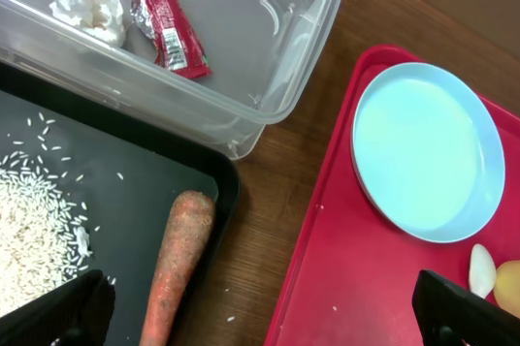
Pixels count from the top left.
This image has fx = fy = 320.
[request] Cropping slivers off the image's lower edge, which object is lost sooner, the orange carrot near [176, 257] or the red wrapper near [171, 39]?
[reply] the orange carrot
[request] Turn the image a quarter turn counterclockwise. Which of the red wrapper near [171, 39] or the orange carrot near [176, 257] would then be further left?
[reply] the red wrapper
